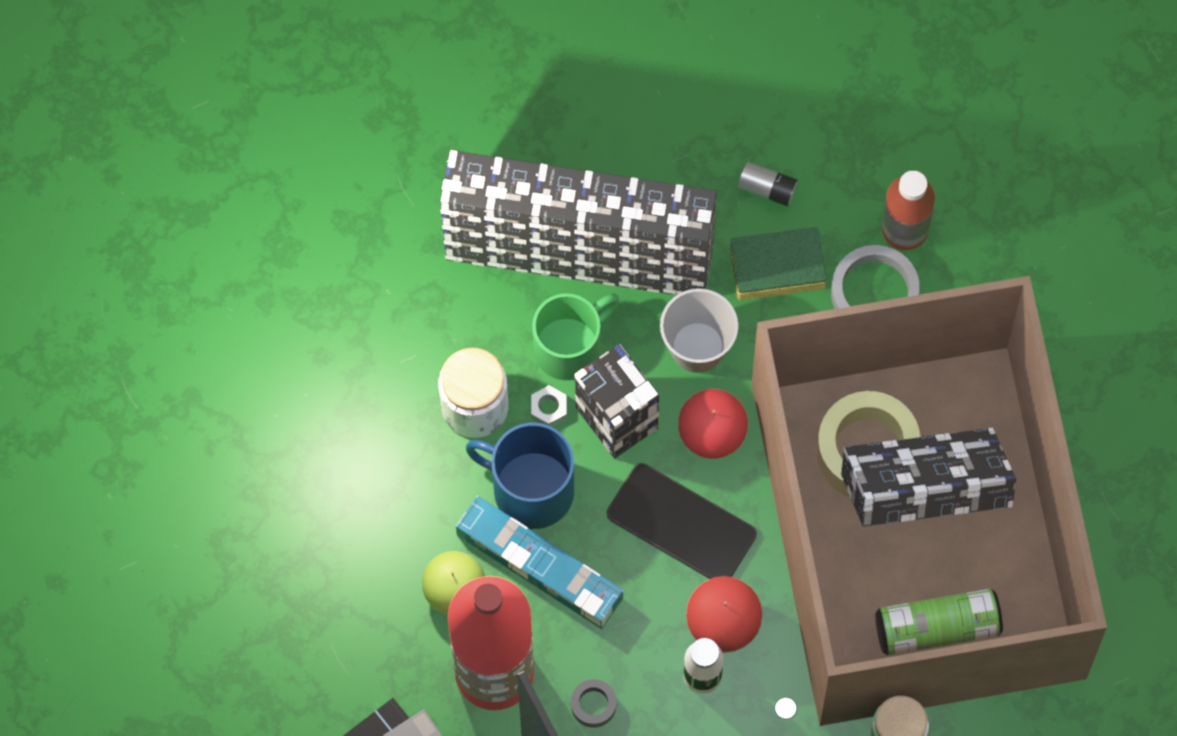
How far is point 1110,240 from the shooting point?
537.7 centimetres

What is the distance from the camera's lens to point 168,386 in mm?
5326

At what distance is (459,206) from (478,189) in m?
0.03

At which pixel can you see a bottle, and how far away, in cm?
(491, 641), 497.1 cm

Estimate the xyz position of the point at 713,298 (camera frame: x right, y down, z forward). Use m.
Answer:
(0.139, -0.078, 5.286)

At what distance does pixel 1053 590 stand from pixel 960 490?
177 millimetres

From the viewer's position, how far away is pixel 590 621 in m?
5.23

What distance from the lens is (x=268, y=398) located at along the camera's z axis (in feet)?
17.46

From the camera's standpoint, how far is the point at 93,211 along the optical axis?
539.2 centimetres

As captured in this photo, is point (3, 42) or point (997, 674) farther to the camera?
point (3, 42)

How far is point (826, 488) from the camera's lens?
528.3cm

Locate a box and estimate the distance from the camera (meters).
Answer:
(577,224), 5.186 meters

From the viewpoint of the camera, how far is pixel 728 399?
525.1 centimetres

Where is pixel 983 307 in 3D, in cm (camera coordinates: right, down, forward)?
(43.2, -6.6, 517.9)

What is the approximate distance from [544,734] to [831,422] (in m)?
0.64

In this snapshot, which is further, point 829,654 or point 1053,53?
point 1053,53

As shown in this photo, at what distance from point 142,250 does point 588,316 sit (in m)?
0.52

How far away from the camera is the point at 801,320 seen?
5.12m
